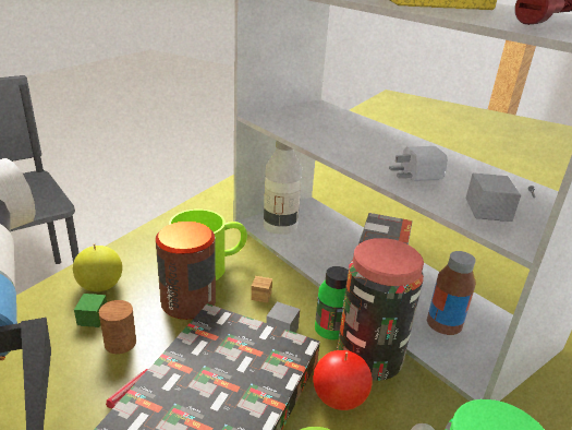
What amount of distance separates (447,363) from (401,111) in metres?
1.024

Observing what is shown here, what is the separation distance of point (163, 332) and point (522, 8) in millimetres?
523

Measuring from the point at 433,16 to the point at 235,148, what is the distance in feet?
1.327

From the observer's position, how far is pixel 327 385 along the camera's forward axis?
0.532 m

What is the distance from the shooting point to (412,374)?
610 millimetres

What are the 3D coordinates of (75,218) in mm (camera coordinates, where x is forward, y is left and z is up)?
(2717, 1116, -21)

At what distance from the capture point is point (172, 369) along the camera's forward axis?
21.69 inches

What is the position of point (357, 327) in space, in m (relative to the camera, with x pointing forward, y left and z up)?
(0.566, -0.079, -0.124)

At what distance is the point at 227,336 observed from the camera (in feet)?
1.973

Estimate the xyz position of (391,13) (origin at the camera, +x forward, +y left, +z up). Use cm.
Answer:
(52.9, -10.6, 20.1)

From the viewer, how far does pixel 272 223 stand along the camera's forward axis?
2.801 feet

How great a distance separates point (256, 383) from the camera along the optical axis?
0.541 metres

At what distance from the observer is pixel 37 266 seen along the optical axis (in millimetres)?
2322

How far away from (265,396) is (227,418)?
0.047 metres

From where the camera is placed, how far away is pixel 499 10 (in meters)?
0.563

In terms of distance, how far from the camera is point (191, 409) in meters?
0.506

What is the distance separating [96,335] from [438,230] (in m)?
0.591
